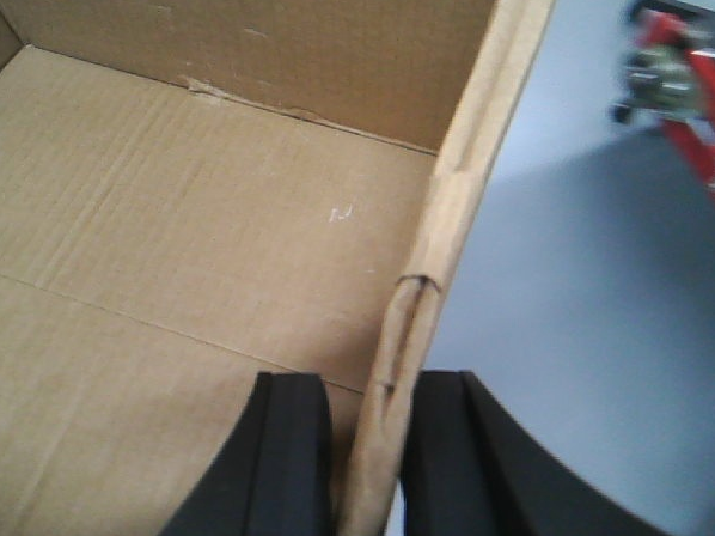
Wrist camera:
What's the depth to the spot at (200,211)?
12.5 inches
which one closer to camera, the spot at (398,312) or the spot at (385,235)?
the spot at (398,312)
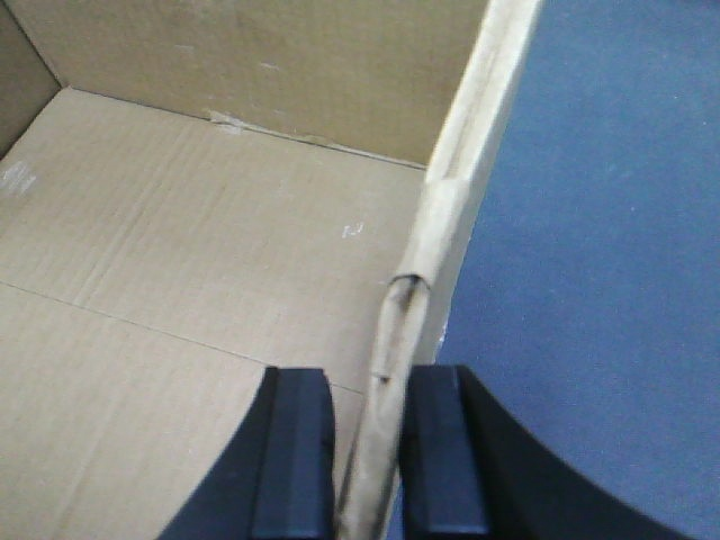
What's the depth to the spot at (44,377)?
11.7 inches
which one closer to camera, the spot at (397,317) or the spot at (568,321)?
the spot at (397,317)
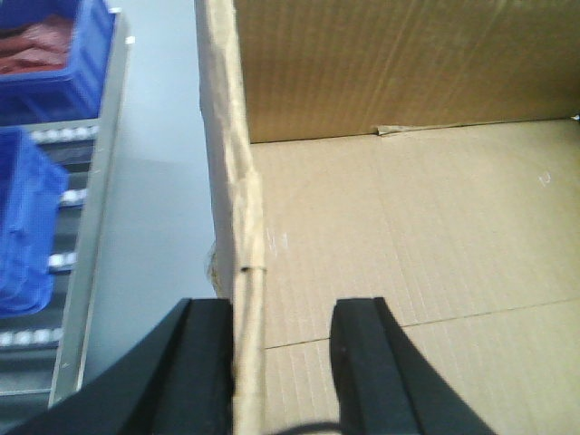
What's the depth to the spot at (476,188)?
13.3 inches
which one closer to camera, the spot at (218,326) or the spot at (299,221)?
the spot at (218,326)
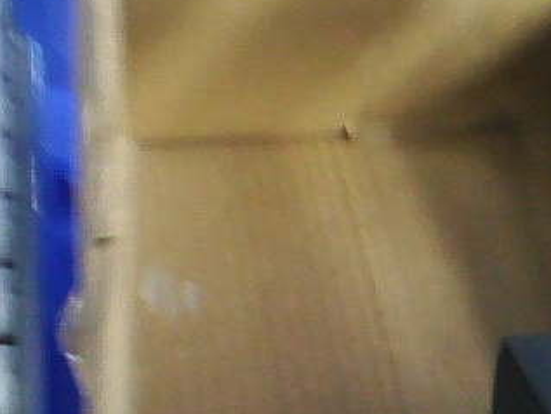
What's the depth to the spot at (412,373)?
14.9 inches
